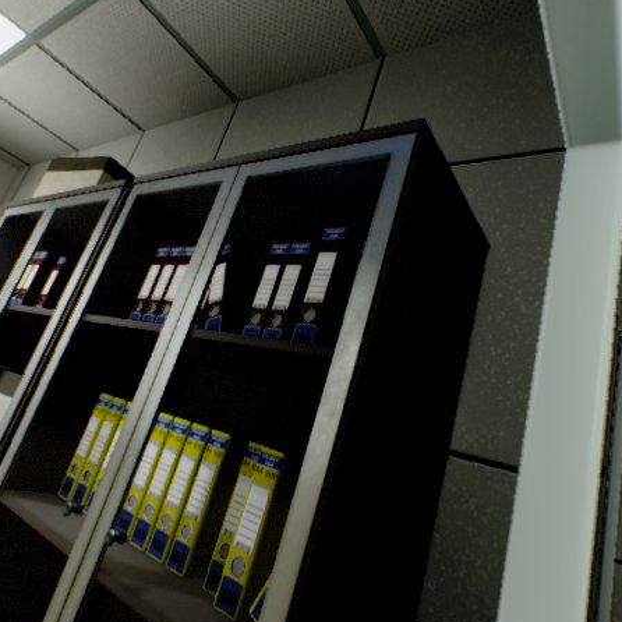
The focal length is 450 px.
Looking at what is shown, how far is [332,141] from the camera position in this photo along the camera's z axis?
106 centimetres

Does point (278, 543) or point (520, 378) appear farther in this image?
point (520, 378)

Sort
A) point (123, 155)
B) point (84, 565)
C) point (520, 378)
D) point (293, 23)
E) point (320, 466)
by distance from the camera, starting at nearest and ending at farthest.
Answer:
1. point (320, 466)
2. point (84, 565)
3. point (520, 378)
4. point (293, 23)
5. point (123, 155)

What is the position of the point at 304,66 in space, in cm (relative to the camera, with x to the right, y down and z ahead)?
(-3, -126, 229)

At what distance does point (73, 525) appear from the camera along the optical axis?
3.94 feet

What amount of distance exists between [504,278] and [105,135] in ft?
11.1

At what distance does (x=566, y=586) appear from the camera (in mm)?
414

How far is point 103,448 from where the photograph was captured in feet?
4.63

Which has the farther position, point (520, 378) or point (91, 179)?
point (91, 179)

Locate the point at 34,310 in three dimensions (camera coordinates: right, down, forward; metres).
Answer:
(-1.01, 0.00, 1.70)

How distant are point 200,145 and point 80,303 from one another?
5.36ft

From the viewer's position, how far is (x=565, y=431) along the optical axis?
463mm

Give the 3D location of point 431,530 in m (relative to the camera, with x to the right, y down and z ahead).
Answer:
(0.30, 0.55, 1.10)

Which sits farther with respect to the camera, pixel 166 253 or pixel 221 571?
pixel 166 253

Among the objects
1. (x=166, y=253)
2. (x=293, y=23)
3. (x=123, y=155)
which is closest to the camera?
(x=166, y=253)

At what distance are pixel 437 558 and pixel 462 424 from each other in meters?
0.35

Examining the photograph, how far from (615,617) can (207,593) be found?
2.86 ft

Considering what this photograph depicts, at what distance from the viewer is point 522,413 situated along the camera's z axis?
3.80 feet

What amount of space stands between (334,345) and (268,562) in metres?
0.49

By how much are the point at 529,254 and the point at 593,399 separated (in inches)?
38.0

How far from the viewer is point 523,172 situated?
1.43 meters

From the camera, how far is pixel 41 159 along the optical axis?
172 inches

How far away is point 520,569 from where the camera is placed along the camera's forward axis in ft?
1.44
